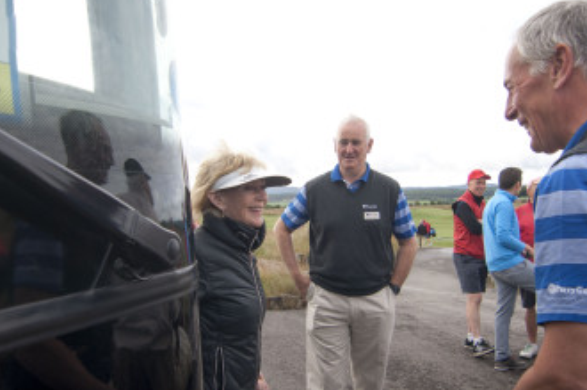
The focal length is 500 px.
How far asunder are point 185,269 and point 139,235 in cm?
23

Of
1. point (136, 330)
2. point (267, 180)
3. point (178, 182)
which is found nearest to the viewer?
point (136, 330)

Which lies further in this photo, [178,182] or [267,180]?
[267,180]

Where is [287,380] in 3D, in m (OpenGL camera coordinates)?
(-0.06, -1.74, -4.60)

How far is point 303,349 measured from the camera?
5477mm

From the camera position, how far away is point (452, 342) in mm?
5762

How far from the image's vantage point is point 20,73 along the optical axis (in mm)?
971

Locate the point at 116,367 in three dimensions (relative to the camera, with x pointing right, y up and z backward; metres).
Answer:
(-0.36, -0.35, -0.99)

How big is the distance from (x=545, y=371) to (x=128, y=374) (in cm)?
92

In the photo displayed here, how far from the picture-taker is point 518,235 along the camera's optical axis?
4744mm

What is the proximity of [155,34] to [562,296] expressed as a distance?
3.98 feet

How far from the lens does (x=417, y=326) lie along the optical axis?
6.49m

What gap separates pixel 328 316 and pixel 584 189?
2105mm

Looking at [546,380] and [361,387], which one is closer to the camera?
[546,380]

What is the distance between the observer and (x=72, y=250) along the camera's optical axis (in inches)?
36.4

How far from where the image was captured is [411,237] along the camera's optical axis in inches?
134

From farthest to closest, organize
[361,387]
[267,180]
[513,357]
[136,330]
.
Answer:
[513,357], [361,387], [267,180], [136,330]

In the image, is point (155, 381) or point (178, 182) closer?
point (155, 381)

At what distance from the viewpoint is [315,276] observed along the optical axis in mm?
3237

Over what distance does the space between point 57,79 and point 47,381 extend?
61cm

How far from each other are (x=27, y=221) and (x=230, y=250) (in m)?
1.17

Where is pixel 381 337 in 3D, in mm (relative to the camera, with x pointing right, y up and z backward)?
(543, -885, -3069)

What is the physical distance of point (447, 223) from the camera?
2180 inches
